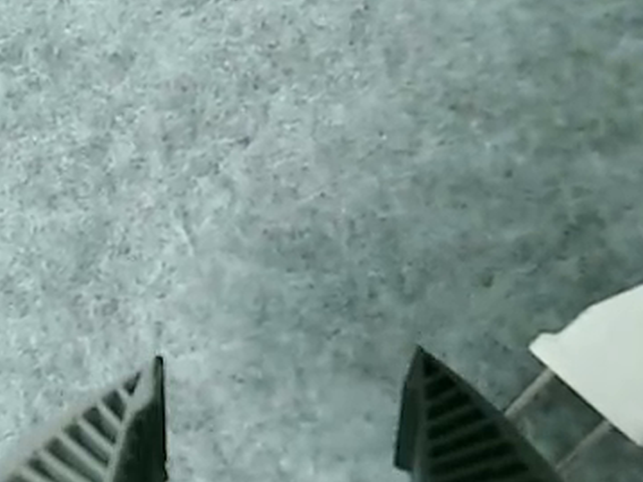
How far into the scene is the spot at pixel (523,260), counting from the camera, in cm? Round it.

14 centimetres.

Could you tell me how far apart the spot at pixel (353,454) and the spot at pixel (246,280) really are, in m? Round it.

0.04 metres.

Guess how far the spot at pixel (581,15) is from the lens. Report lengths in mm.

145 millimetres.

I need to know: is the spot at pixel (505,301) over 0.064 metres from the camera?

Yes.

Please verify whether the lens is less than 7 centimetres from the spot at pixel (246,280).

No.

